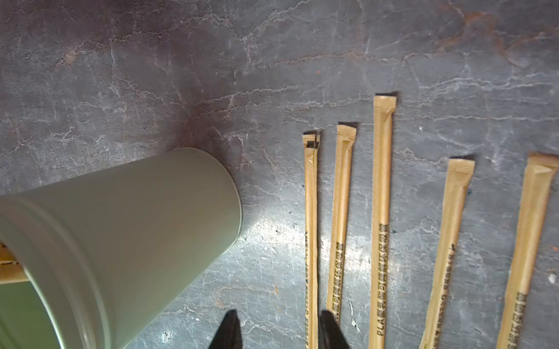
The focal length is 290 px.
From where this photo was taken, how far away is the point at (x=440, y=87)? -> It's about 7.3 in away.
Calculate the distance from the point at (x=79, y=215) to the point at (x=497, y=100). -> roughly 9.7 in
Along the viewing direction, how far away is the point at (x=206, y=77)? -> I'd estimate 9.7 in.
Which of the point at (x=79, y=215) or the point at (x=454, y=69) is the shorter distance from the camera? -> The point at (x=79, y=215) is closest.
I want to know how far the point at (x=74, y=185) is from the camera. -> 6.6 in, roughly.
